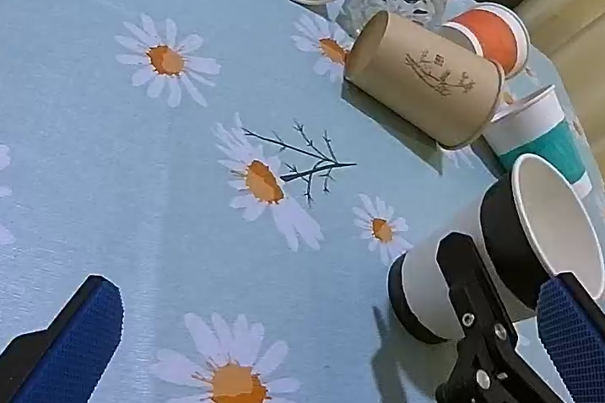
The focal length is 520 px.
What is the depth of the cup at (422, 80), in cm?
33.1
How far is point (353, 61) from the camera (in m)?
0.332
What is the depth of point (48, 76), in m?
0.194
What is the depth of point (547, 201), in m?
0.238
